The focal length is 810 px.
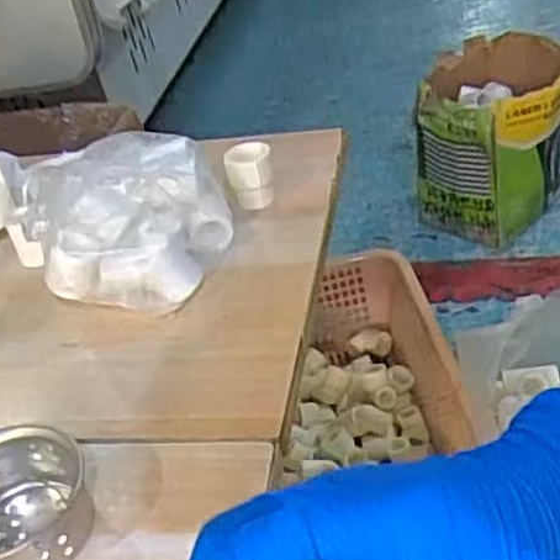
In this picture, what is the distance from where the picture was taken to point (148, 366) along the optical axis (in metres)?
0.47

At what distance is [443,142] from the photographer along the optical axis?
1.20m

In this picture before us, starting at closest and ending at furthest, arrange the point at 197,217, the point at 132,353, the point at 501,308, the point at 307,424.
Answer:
the point at 132,353 → the point at 197,217 → the point at 307,424 → the point at 501,308

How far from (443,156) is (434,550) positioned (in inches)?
40.74

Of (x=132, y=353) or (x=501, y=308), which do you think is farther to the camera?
(x=501, y=308)

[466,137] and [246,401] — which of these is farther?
[466,137]

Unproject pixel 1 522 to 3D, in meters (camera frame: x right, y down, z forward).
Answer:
(-0.135, 0.118, 0.387)

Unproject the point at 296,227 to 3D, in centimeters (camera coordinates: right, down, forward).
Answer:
(1.2, -3.6, 56.9)

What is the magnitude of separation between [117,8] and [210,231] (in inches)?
41.11

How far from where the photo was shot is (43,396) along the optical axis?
460 mm

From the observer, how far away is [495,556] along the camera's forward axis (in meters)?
0.25

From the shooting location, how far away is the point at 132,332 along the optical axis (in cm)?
49.8

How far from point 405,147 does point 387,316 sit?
54.7 centimetres

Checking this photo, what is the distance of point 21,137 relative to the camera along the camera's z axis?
3.744ft

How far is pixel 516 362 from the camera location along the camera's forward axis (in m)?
0.92

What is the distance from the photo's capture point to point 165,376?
0.46 m

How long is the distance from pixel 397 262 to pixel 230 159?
0.55 meters

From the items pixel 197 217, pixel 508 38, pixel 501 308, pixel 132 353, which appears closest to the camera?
pixel 132 353

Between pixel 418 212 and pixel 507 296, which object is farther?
pixel 418 212

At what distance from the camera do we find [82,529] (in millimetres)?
374

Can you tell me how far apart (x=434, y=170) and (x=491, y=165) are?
0.405ft

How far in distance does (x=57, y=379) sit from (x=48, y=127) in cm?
70.5

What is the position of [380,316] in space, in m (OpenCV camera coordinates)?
(0.139, 0.050, 1.107)
